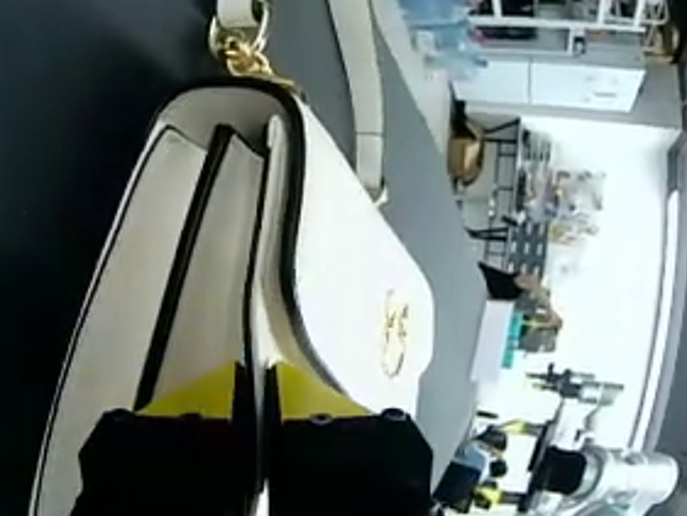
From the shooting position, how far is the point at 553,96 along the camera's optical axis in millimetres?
5127

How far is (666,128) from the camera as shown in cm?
513.7

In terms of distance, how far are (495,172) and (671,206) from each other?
7.877ft

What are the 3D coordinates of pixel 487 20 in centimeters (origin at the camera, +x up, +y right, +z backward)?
(193.5, 128.9, -394.2)

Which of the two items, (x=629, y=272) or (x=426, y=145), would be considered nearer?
(x=426, y=145)

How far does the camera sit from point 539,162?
605.6 cm

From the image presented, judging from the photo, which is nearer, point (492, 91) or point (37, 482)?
point (37, 482)

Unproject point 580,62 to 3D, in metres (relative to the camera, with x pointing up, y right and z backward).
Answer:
(1.747, 2.341, -4.340)

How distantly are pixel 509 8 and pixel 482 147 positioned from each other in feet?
7.146

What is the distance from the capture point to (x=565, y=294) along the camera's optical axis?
588.2 centimetres

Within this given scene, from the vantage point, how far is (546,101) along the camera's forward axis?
17.315 feet

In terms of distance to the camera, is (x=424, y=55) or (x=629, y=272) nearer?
(x=424, y=55)

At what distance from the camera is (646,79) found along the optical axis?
5.225 metres

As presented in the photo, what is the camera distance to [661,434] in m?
4.918

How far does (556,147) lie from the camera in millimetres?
6113

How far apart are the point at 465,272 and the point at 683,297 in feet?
18.154

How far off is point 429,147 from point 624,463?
2.177ft
